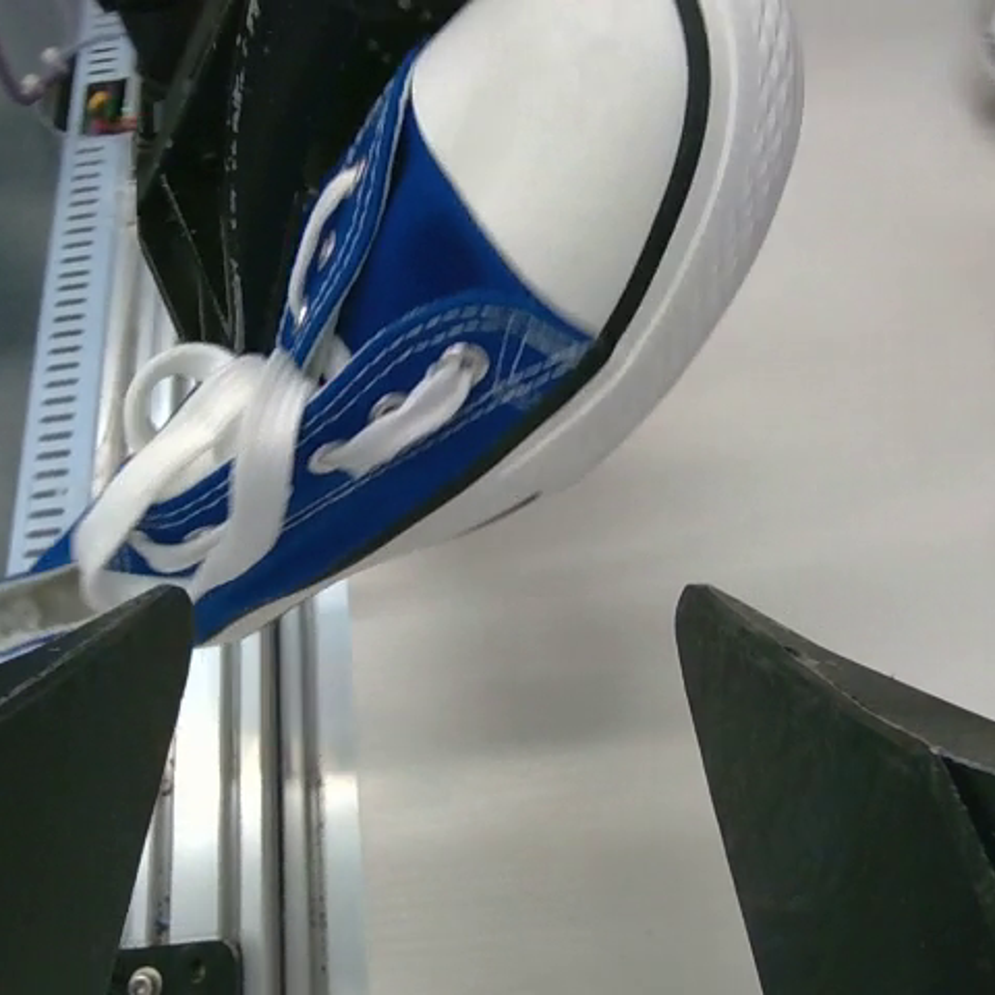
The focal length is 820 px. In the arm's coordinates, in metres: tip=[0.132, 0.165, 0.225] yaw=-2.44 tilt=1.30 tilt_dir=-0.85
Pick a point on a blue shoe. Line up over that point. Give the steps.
Blue shoe: pixel (473, 311)
Where the gripper would land: (463, 763)
Offset right in the picture ≈ 0.009 m
Offset up in the picture ≈ 0.053 m
Picture right, in the arm's axes = (cos(yaw), sin(yaw)) = (cos(-2.44), sin(-2.44)) = (-0.764, -0.645)
Picture up, in the arm's axes = (-sin(yaw), cos(yaw)) = (0.645, -0.764)
Move = offset right × picture right + offset up × picture up = 0.009 × (-0.764, -0.645) + 0.053 × (0.645, -0.764) = (0.027, -0.046) m
New position = tip + move = (0.132, 0.165) + (0.027, -0.046) = (0.159, 0.119) m
Length of the move = √(0.027² + (-0.046)²) = 0.053 m
Lined up to begin with (within 0.02 m)? 0.053 ≥ 0.02, so no
